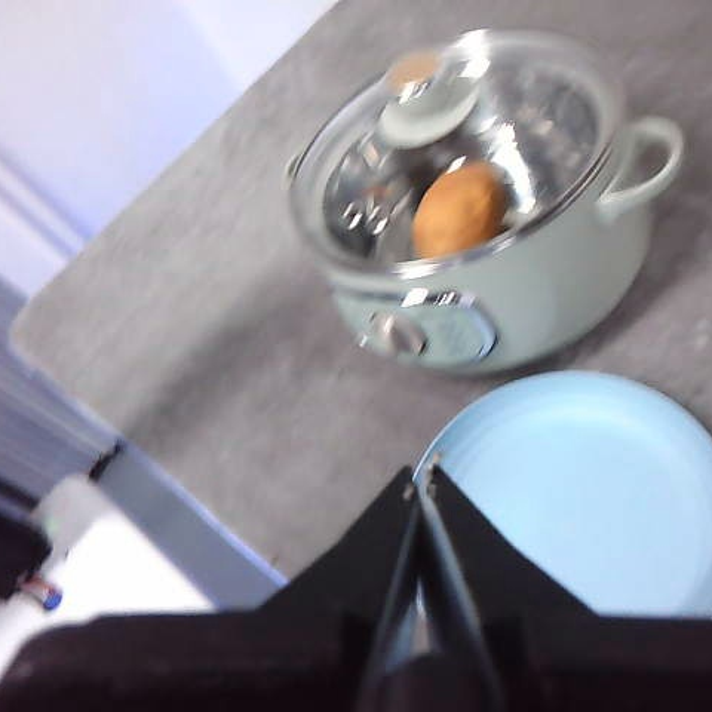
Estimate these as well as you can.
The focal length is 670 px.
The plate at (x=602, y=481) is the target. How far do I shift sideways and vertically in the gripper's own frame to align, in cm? The alignment correction needed for the plate at (x=602, y=481) in gripper coordinates is 11.5 centimeters to the right and 15.6 centimeters down.
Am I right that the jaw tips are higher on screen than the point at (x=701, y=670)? Yes.
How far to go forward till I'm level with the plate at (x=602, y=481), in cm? For the fingertips to be even with the plate at (x=602, y=481), the arm must advance 24.9 centimeters.
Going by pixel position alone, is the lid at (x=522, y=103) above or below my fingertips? In the photo, the lid at (x=522, y=103) is above the fingertips.
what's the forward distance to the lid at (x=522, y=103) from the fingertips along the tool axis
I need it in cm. Along the gripper's pointing direction, the lid at (x=522, y=103) lies ahead of the fingertips by 43.1 centimeters.
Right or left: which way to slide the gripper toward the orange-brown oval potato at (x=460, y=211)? To reach the orange-brown oval potato at (x=460, y=211), the hand has to go right.
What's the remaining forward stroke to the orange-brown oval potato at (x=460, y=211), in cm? The remaining forward travel before the fingers are even with the orange-brown oval potato at (x=460, y=211) is 35.8 centimeters.
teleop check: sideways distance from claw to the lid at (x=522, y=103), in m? The left-right offset of the lid at (x=522, y=103) with respect to the end effector is 0.078 meters to the right.
